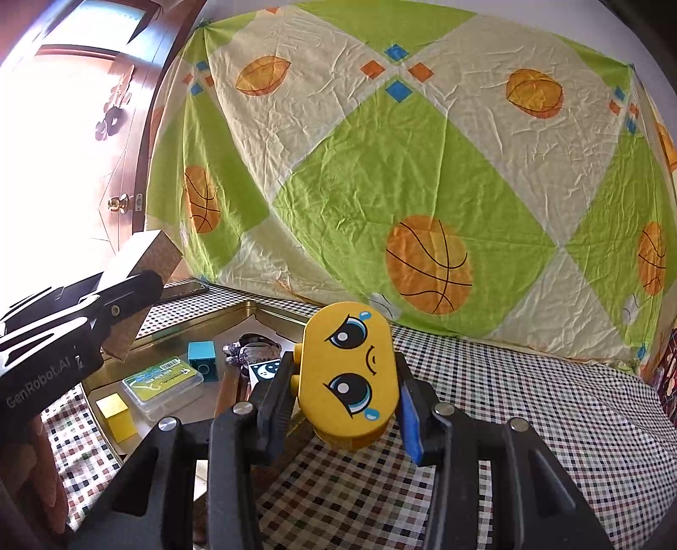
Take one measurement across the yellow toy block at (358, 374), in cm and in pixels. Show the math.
Physical size ~ 4.1 cm
Edges: (291, 384), (396, 369)
Apparent size = sqrt((396 - 291)**2 + (384 - 369)**2) = 106 px
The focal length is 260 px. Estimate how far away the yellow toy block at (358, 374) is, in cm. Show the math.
Depth = focal length * physical size / apparent size = 260 * 4.1 / 106 = 10.1 cm
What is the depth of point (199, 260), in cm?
55.0
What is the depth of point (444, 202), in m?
0.38
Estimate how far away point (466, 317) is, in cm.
40.4
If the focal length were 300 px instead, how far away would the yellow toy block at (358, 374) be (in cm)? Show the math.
Depth = focal length * physical size / apparent size = 300 * 4.1 / 106 = 11.6 cm
